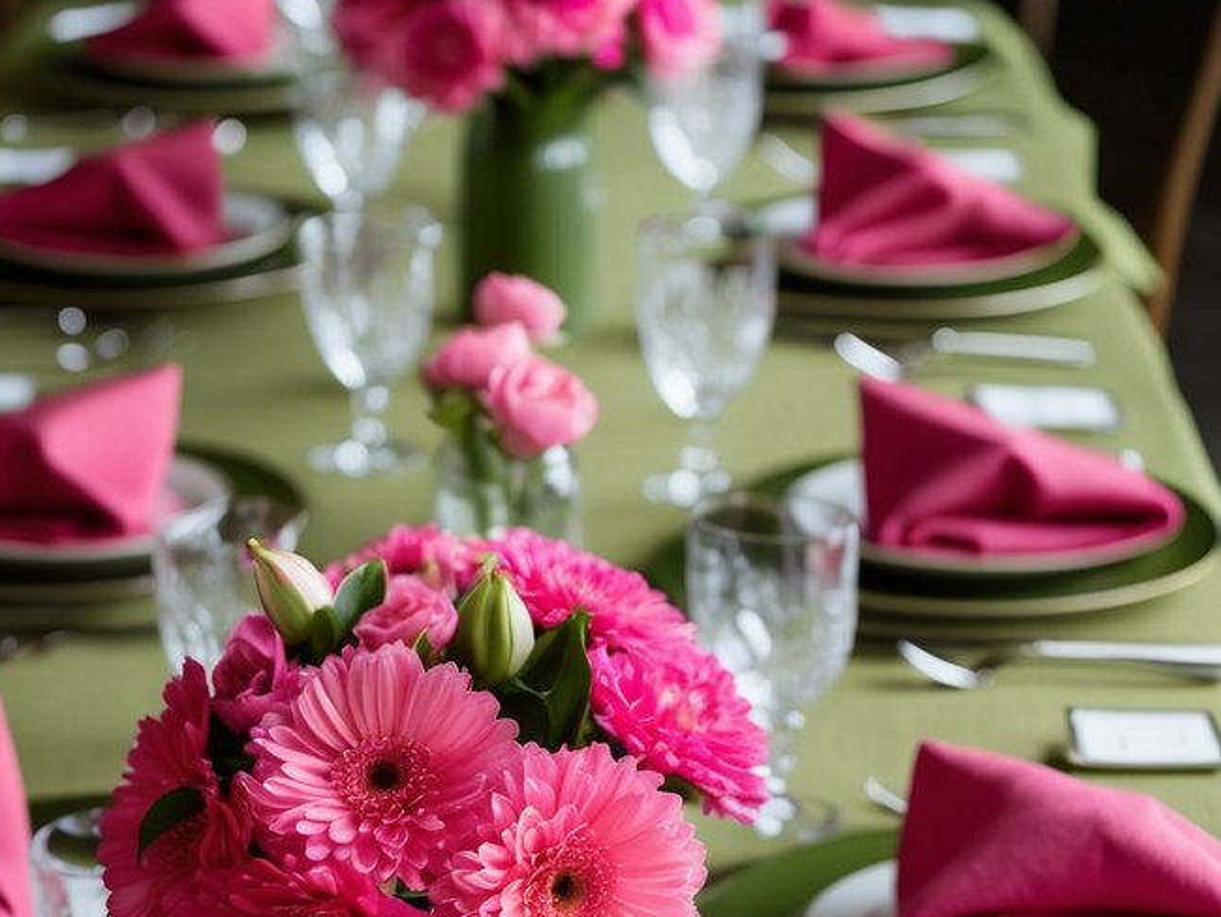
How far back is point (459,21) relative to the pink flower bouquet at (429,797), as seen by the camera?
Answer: 1.02 metres
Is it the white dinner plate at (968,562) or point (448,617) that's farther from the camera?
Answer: The white dinner plate at (968,562)
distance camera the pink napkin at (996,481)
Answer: 2.45 metres
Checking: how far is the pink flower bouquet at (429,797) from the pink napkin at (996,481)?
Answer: 0.92 metres
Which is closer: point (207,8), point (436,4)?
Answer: Point (436,4)
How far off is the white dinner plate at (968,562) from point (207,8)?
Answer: 1.40 metres
